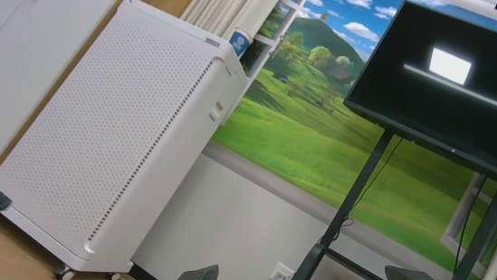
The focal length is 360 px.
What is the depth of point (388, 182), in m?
1.62
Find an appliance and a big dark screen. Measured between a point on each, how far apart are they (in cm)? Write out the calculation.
Appliance: at (109, 144), depth ≈ 131.7 cm
Big dark screen: at (471, 98), depth ≈ 140.3 cm
Offset in the image plane ≈ 141.0 cm
Depth offset = 140.3 - 131.7 = 8.6 cm
Total distance = sqrt(offset in the image plane^2 + depth offset^2) = sqrt(141.0^2 + 8.6^2) = 141.3 cm
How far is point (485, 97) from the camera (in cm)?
139.4
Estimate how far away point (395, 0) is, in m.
1.84
